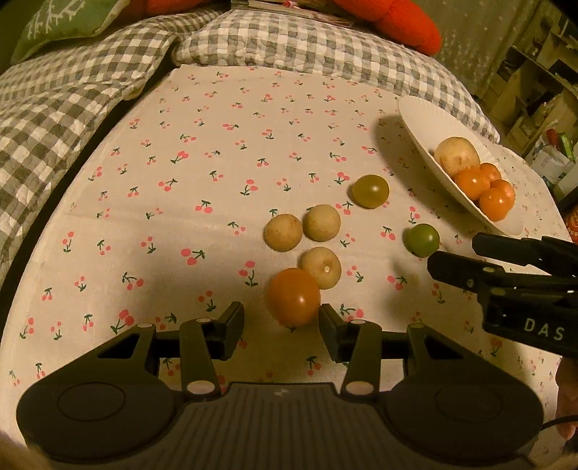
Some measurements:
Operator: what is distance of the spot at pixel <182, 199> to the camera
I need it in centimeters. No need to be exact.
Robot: 20 cm
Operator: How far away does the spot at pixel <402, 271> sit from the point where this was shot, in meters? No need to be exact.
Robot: 0.19 m
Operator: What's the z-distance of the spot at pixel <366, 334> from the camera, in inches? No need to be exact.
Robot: 4 in
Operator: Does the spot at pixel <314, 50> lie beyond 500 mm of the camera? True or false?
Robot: false
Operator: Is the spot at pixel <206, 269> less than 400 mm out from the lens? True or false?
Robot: true
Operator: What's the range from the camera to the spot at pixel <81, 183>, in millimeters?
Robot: 195 mm
